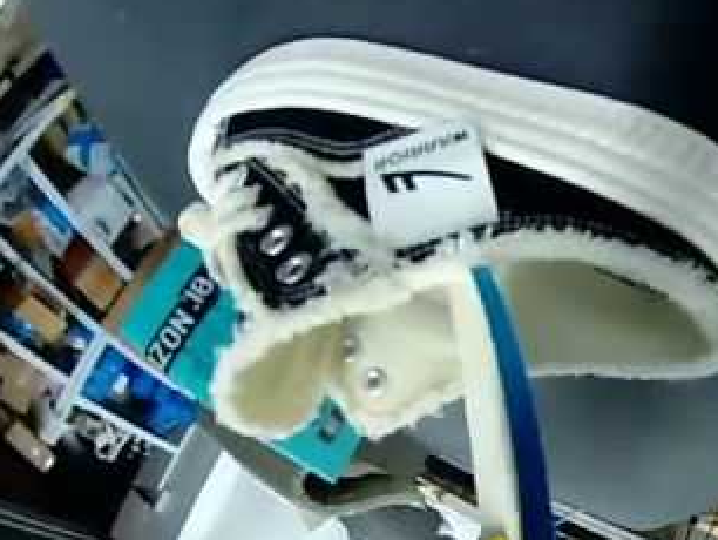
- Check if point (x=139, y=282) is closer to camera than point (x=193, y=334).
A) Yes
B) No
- B
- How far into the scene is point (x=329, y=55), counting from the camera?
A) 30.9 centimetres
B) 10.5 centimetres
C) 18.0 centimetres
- C
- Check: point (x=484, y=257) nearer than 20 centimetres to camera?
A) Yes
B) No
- A
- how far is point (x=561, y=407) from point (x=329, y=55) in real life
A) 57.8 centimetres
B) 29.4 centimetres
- B
